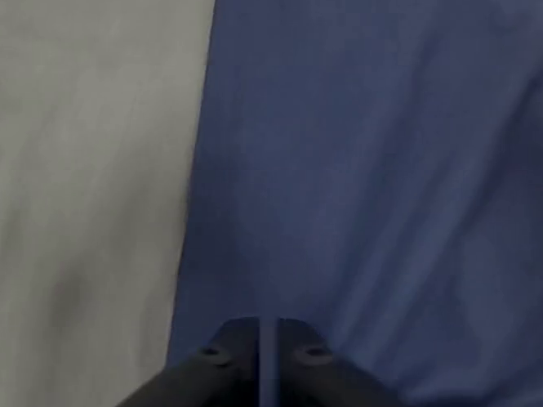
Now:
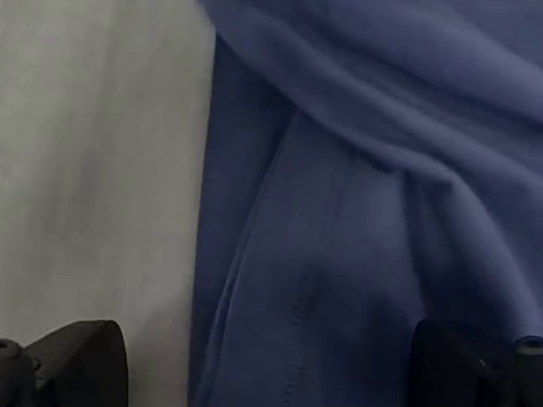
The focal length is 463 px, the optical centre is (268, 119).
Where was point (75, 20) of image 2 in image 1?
out of view
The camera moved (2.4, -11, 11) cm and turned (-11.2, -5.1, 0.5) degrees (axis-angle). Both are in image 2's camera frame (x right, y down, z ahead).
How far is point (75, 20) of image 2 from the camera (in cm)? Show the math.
In image 1: out of view, so can't triangulate
Depth by eye ≈ 14.9 cm
